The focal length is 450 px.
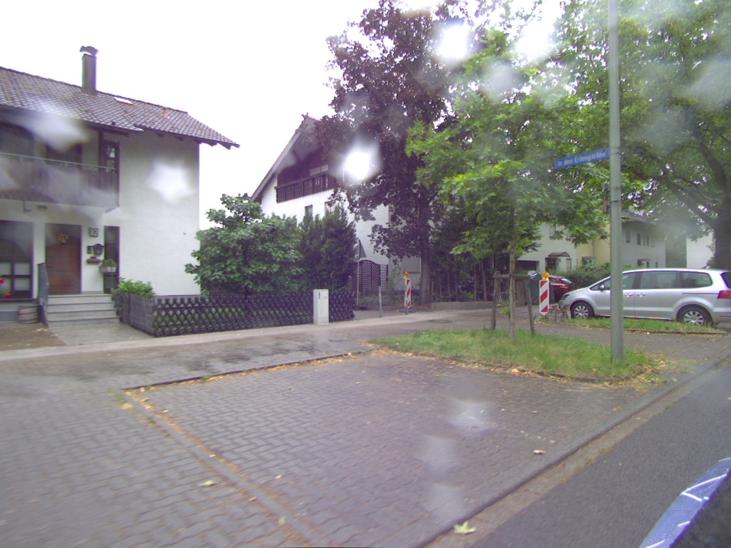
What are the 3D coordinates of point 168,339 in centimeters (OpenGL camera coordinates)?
(-429, -138, -960)

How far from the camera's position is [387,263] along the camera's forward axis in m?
22.8

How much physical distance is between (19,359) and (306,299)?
728 cm

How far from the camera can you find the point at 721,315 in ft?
42.1

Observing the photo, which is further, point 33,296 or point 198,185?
point 198,185

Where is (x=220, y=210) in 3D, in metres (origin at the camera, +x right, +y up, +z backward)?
(-4.12, 1.73, -12.60)

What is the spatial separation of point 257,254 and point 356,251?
7.28 metres

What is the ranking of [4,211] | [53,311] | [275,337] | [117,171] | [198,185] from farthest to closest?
[198,185]
[117,171]
[4,211]
[53,311]
[275,337]

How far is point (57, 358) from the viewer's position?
735 cm

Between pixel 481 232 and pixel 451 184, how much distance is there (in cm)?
117

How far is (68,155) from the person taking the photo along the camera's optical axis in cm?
1331

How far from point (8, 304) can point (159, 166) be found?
6097 millimetres

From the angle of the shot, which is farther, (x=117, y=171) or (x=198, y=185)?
(x=198, y=185)

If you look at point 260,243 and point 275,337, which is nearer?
point 275,337

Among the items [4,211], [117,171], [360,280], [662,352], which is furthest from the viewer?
[360,280]

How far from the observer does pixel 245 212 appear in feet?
43.9

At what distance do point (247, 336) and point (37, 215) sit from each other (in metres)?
7.91

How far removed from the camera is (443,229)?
18.7 metres

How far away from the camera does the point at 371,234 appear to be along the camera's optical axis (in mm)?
19271

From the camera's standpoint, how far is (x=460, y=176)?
7780 mm

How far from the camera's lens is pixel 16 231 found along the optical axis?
1237 cm

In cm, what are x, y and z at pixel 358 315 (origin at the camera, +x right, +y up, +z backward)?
(-27, -138, -1579)

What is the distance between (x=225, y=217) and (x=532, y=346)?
29.2 feet
